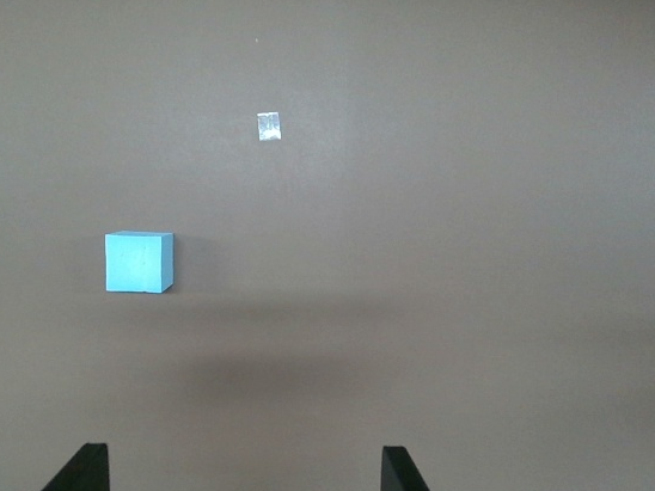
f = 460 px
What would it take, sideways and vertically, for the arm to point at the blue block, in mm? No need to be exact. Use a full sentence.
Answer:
Lining the jaws up with the blue block requires a translation of 138 mm left and 57 mm up.
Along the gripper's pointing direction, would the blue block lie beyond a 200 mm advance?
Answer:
yes
